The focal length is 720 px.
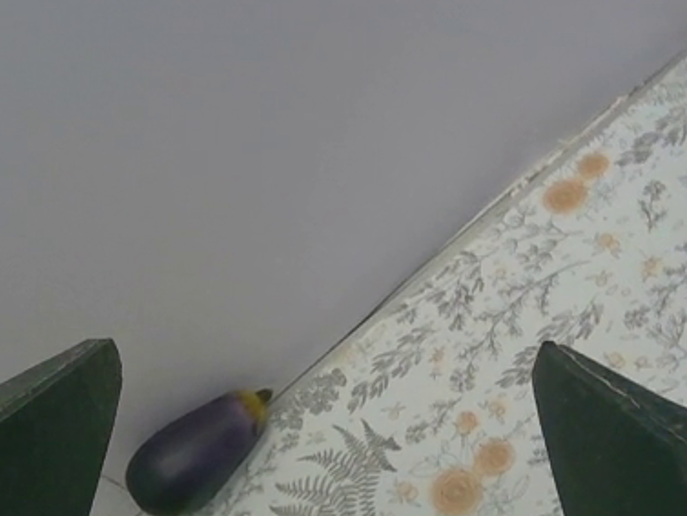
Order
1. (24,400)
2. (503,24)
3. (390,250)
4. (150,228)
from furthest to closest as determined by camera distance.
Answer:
(390,250) > (503,24) > (150,228) > (24,400)

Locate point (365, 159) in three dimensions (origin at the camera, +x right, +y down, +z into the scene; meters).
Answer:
(0.018, -0.083, 0.609)

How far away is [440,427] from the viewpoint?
1.931 ft

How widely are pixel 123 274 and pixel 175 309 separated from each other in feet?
0.193

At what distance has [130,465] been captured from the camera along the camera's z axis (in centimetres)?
62.6

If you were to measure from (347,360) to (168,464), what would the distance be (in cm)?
18.5

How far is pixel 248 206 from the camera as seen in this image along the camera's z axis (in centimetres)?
57.6

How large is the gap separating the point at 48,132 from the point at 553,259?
1.385ft

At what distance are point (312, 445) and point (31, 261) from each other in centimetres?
28.4

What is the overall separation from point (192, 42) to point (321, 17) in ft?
0.325

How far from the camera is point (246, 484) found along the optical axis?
64.1 centimetres

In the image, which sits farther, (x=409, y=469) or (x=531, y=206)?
(x=531, y=206)

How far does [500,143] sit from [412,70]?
133mm

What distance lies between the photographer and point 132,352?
1.942 feet

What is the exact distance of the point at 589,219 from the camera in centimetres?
64.1

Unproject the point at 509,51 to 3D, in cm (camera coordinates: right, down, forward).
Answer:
(14.4, -17.9, 62.5)

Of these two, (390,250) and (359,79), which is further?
(390,250)

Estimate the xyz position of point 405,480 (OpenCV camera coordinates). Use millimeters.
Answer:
(50, 180, 575)

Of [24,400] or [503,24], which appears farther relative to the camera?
[503,24]

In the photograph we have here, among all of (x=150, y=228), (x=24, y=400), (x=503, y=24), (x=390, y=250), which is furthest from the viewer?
(x=390, y=250)

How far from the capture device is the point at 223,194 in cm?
55.9

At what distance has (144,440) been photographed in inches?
25.41

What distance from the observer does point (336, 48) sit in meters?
0.544
